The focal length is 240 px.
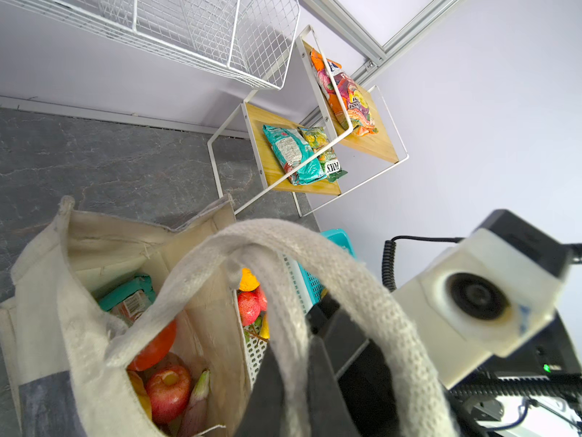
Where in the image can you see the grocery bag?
(48, 288)

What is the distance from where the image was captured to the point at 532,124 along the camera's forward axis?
55.5cm

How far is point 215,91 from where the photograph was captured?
23.26 inches

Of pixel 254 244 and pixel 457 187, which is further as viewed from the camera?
pixel 457 187

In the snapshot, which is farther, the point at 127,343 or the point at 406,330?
the point at 127,343

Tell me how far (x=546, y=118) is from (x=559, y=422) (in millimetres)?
567

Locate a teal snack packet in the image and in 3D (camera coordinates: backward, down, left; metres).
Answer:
(132, 291), at (-0.313, 0.088, 0.203)

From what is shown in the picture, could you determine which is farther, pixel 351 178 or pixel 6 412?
pixel 351 178

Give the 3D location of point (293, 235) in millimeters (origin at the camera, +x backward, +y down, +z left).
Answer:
(-92, 6, -1)

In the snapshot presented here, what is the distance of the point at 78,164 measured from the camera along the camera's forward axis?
0.42 metres

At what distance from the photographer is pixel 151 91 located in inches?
20.19

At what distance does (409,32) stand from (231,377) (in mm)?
815

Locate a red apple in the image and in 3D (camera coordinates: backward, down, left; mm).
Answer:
(167, 390), at (-319, 208, 160)

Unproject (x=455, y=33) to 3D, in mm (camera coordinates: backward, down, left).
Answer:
(-614, -435, -414)

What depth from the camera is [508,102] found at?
574mm

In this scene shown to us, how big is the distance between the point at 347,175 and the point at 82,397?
2.644 feet

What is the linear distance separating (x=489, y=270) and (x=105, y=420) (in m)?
0.21

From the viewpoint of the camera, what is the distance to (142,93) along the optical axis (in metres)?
0.51

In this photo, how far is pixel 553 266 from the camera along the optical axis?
3.36 inches

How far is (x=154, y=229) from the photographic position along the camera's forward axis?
0.626 feet
